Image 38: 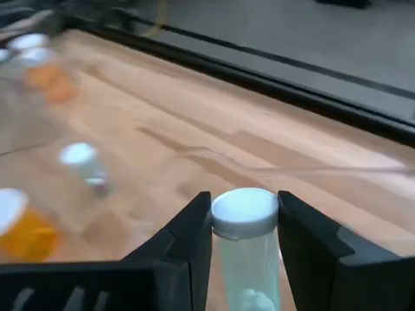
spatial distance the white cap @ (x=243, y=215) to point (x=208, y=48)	85 in
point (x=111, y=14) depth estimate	23 in
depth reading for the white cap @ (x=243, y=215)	4 in
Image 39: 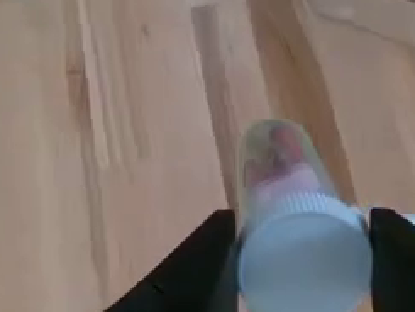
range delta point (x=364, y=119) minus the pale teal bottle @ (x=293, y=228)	11 in
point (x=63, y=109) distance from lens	17 in
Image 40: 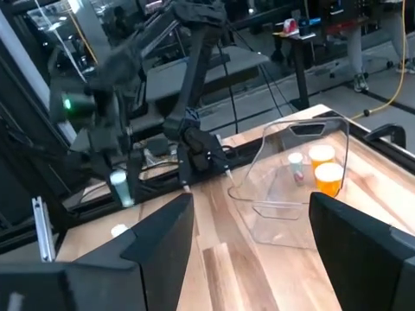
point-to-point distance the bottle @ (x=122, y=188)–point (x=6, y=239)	17 in
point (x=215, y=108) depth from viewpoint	136 in
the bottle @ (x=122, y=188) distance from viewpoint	19 in
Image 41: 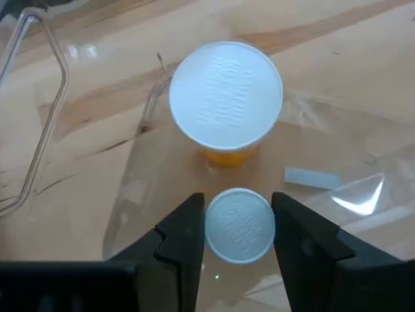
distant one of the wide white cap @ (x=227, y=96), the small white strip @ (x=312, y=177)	the small white strip
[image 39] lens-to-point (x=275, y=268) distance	4 in
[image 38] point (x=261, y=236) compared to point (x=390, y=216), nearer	point (x=261, y=236)
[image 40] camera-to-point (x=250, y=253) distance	18 in
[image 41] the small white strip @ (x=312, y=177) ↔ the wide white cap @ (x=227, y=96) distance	3 in
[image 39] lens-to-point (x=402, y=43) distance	15 in
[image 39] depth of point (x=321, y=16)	16 in
